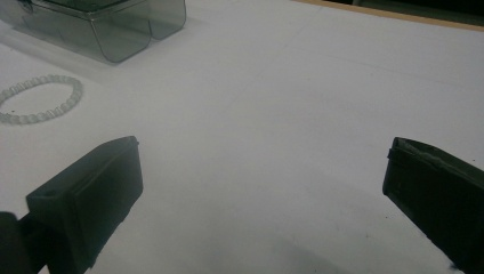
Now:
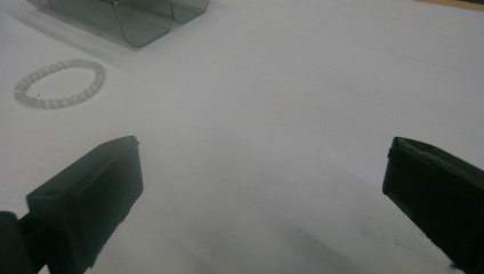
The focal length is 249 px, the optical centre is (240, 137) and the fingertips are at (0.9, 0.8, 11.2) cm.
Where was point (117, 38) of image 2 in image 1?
[94, 54]
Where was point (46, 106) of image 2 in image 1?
[20, 122]
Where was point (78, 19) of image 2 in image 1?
[54, 37]
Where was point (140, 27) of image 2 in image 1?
[119, 44]
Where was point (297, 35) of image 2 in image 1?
[270, 49]
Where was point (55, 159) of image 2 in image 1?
[30, 173]
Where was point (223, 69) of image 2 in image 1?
[200, 81]
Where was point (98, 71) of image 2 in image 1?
[75, 86]
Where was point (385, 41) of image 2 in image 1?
[352, 52]
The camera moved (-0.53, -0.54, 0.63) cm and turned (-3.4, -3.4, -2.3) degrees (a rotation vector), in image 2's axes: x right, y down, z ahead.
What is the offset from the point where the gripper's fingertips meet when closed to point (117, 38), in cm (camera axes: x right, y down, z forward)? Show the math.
In image 1: (94, 54)
Lens distortion: small
With the camera's turn undone = (94, 54) rotated by (3.4, 3.4, 2.3) degrees = (114, 35)
Shift in x = 114 - 117 = -3 px, too small to triangulate
Depth ≈ 23.3 cm
Right of the camera ≈ -11.7 cm
Down from the camera ≈ -9.4 cm
From the fingertips = (right, down, depth) - fingertips = (-11.7, -9.4, 23.3) - (0.9, 0.8, 11.2) = (-12.6, -10.2, 12.1) cm
Would the fingertips close on that exact spot? no
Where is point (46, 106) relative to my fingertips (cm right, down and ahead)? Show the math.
In image 1: (20, 122)
Lens distortion: small
With the camera's turn undone = (20, 122) rotated by (3.4, 3.4, 2.3) degrees = (45, 100)
Shift in y = 100 - 106 = -6 px, too small to triangulate
Depth ≈ 18.1 cm
Right of the camera ≈ -14.3 cm
Down from the camera ≈ -2.3 cm
From the fingertips = (right, down, depth) - fingertips = (-14.3, -2.3, 18.1) - (0.9, 0.8, 11.2) = (-15.2, -3.1, 6.9) cm
Would the fingertips close on that exact spot? no
